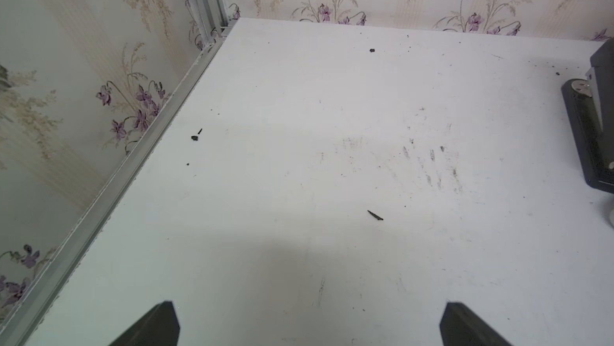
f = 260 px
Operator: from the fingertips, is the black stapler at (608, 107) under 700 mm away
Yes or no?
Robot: yes
